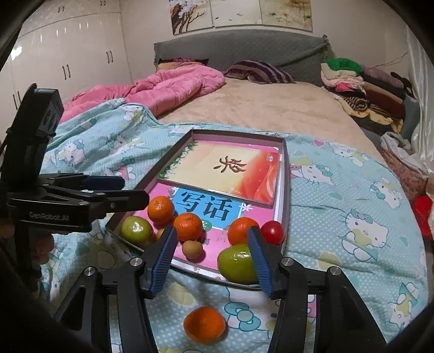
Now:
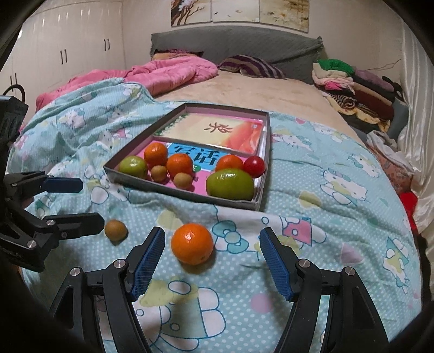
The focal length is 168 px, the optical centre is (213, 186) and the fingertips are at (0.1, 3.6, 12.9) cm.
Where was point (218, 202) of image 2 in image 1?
[231, 285]
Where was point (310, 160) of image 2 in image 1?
[332, 203]
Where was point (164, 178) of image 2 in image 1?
[171, 240]
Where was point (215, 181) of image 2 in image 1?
[228, 263]
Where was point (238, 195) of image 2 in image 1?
[252, 278]
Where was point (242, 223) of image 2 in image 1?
[255, 305]
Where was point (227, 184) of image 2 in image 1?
[240, 268]
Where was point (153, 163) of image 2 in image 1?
[159, 221]
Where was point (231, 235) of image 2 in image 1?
[244, 313]
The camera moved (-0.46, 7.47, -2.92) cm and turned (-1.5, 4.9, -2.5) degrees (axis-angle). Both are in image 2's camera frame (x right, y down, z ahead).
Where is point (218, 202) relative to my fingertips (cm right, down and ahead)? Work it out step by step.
Same point in image 1: (231, 285)
Lens distortion: too large to triangulate
Depth by eye ≈ 17.2 cm
Right of the camera = (x - centre x) · depth / focal length = (218 - 213) · 17.2 / 168 = 0.5 cm
Down from the camera = (y - centre y) · depth / focal length = (202 - 186) · 17.2 / 168 = 1.6 cm
From the fingertips = (right, down, depth) - fingertips = (0.5, 1.6, 17.2) - (0.1, 3.6, 12.9) = (0.4, -2.0, 4.3) cm
Is that point where the fingertips would close? no
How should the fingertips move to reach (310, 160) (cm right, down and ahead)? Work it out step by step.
Same point in image 1: (332, 203)
Lens distortion: too large to triangulate
Depth by eye ≈ 26.6 cm
Right of the camera ≈ 17.5 cm
Down from the camera ≈ -4.6 cm
From the fingertips = (right, down, depth) - fingertips = (17.5, -4.6, 26.6) - (0.1, 3.6, 12.9) = (17.4, -8.2, 13.7) cm
Is that point where the fingertips would close? no
